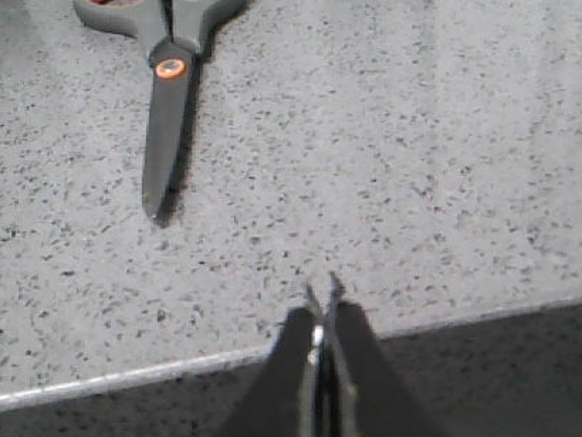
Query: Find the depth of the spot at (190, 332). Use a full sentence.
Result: In this image, the depth of the spot at (190, 332) is roughly 18.1 centimeters.
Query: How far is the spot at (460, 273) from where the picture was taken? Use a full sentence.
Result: The camera's distance to the spot at (460, 273) comes out to 18.2 centimeters.
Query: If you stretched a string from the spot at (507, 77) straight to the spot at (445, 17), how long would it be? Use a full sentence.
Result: Measured point to point, the spot at (507, 77) and the spot at (445, 17) are 5.5 centimeters apart.
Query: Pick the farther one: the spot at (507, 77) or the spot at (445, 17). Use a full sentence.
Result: Of the spot at (507, 77) and the spot at (445, 17), the camera is farther from the spot at (445, 17).
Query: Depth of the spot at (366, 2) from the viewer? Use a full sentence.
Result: Relative to the camera, the spot at (366, 2) sits at a depth of 31.4 centimeters.
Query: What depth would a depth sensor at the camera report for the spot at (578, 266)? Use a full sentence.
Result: Looking through the camera, the spot at (578, 266) is about 17.8 centimeters away.
